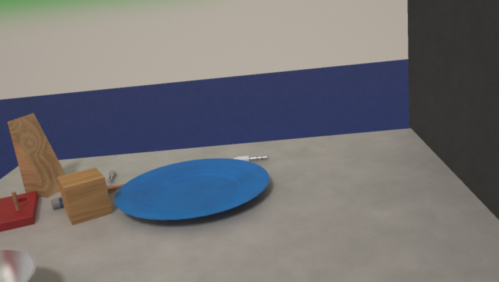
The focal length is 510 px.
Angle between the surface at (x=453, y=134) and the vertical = 0 degrees
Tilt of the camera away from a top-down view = 73 degrees
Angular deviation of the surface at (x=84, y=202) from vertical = 0 degrees
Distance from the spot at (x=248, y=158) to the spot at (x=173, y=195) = 6.1 inches
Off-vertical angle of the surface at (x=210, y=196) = 90 degrees
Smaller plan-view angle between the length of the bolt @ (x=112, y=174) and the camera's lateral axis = 84 degrees
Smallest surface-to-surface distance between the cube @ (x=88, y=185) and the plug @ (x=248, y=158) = 8.4 inches
